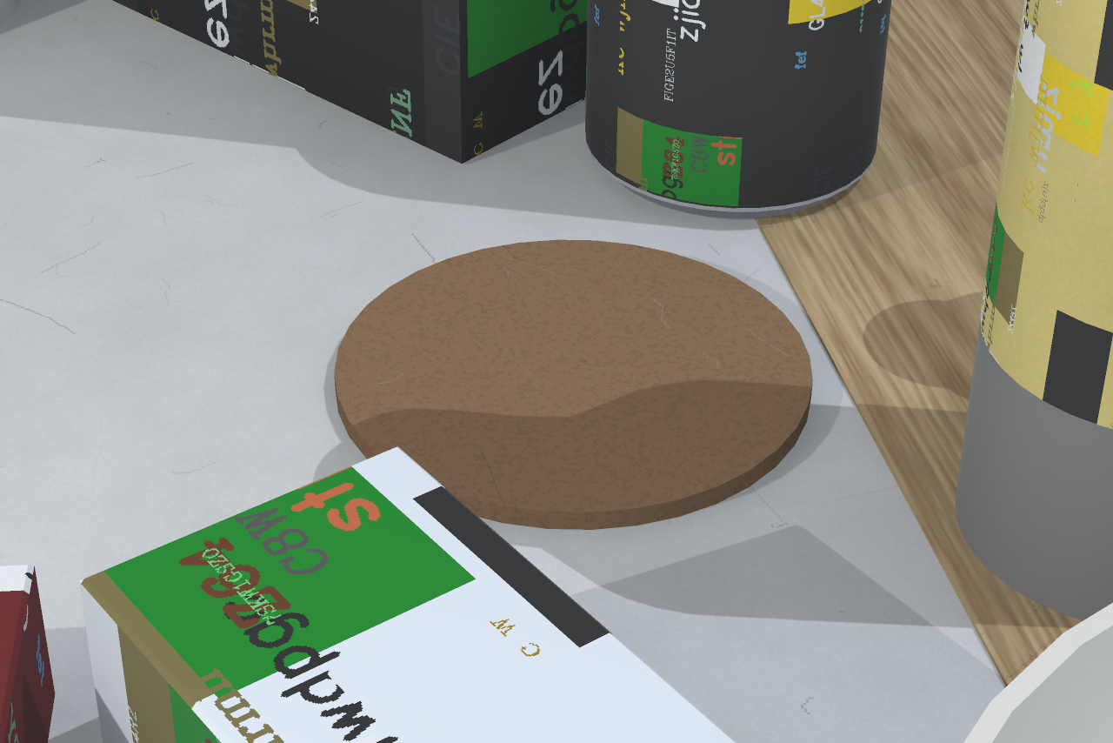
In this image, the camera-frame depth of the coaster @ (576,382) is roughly 43.2 centimeters.
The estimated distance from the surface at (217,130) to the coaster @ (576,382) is 13.5 centimeters.
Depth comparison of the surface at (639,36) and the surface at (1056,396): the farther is the surface at (639,36).
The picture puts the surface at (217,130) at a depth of 52.2 centimeters.
